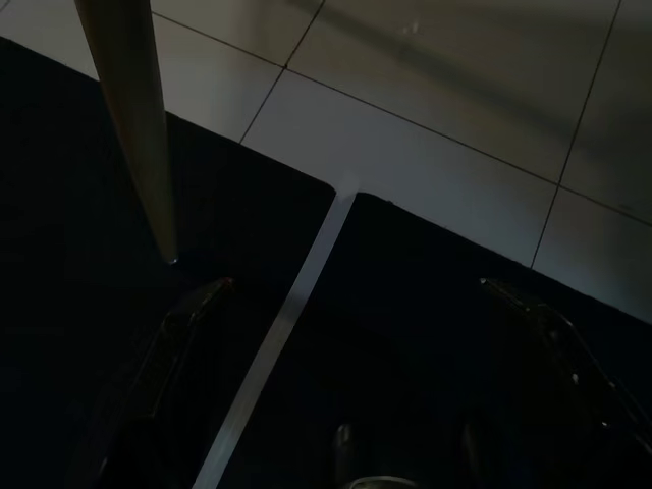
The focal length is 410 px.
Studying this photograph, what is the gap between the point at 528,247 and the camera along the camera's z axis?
0.699 metres

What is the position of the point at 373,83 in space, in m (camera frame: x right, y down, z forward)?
(0.090, -0.305, 0.761)

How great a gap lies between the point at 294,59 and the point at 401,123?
23.2 cm

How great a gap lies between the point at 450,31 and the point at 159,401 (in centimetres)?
91.4

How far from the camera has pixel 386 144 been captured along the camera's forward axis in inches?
28.51

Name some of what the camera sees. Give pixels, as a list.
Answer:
- table leg [127, 113]

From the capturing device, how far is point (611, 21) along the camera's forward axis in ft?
2.742

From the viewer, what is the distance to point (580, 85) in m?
0.808

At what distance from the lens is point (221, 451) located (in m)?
0.561

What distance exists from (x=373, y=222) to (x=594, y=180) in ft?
1.449

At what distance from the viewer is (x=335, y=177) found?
2.283 feet

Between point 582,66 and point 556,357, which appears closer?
point 556,357

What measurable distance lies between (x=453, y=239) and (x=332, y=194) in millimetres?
217

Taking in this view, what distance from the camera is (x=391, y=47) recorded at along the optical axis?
2.579 feet

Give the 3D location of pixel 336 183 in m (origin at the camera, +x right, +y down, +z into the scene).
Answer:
(0.019, -0.105, 0.693)

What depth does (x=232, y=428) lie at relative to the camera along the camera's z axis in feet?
1.875

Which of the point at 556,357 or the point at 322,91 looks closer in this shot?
the point at 556,357
